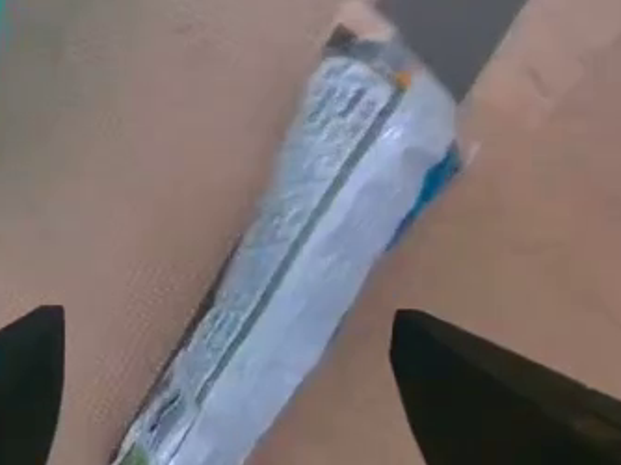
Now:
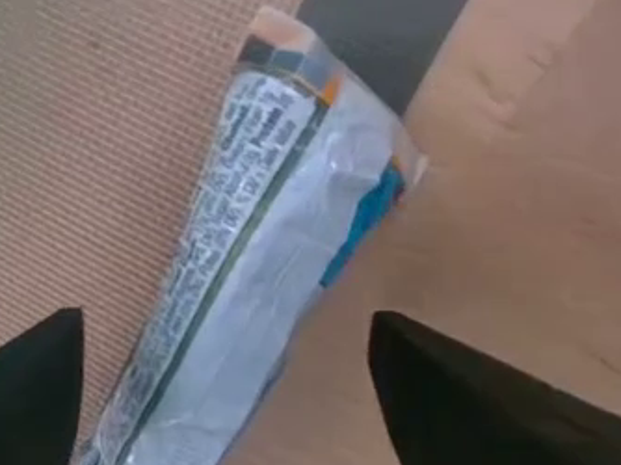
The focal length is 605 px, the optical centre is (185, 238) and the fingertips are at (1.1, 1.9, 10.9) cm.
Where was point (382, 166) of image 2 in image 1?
[446, 144]
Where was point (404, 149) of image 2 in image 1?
[461, 133]
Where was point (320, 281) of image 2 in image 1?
[389, 242]
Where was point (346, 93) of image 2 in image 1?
[418, 81]
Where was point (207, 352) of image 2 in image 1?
[291, 296]
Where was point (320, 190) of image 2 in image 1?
[395, 161]
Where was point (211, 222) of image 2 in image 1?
[299, 183]
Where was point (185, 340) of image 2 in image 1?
[271, 285]
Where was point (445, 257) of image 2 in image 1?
[490, 231]
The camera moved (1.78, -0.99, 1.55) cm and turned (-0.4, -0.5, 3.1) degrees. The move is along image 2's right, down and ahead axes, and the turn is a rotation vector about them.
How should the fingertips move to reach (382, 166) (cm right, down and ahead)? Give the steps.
Match in image 1: (446, 144)
Lens distortion: small
With the camera's turn undone = (446, 144) rotated by (0.4, 0.5, -3.1) degrees = (447, 125)
Parallax in x = 447 - 382 = 65 px
Pixels from centre = 447 - 185 = 262 px
Depth = (focal length × move right - pixels from centre × move ahead) / parallax = (605 × 1.78 - 262 × 1.55) / 65 = (1076.9 - 406.1) / 65 = 670.8 / 65 = 10.3 cm
Right of the camera = (x - centre x) × depth / focal length = (382 - 185) × 10.3 / 605 = 3.4 cm
Down from the camera = (y - centre y) × depth / focal length = (166 - 238) × 10.3 / 605 = -1.2 cm
From the fingertips = (right, down, depth) - fingertips = (3.4, -1.2, 10.3) - (1.1, 1.9, 10.9) = (2.3, -3.1, -0.6) cm
Is that point where the fingertips would close? no
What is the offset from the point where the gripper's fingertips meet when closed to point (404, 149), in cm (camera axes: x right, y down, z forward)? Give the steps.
Match in image 1: (461, 133)
Lens distortion: small
With the camera's turn undone = (461, 133) rotated by (0.4, 0.5, -3.1) degrees = (462, 113)
Parallax in x = 462 - 404 = 58 px
Pixels from centre = 462 - 185 = 277 px
Depth = (focal length × move right - pixels from centre × move ahead) / parallax = (605 × 1.78 - 277 × 1.55) / 58 = (1076.9 - 429.35) / 58 = 647.55 / 58 = 11.2 cm
Right of the camera = (x - centre x) × depth / focal length = (404 - 185) × 11.2 / 605 = 4.1 cm
Down from the camera = (y - centre y) × depth / focal length = (149 - 238) × 11.2 / 605 = -1.6 cm
From the fingertips = (right, down, depth) - fingertips = (4.1, -1.6, 11.2) - (1.1, 1.9, 10.9) = (3.0, -3.5, 0.3) cm
Is that point where the fingertips would close? no
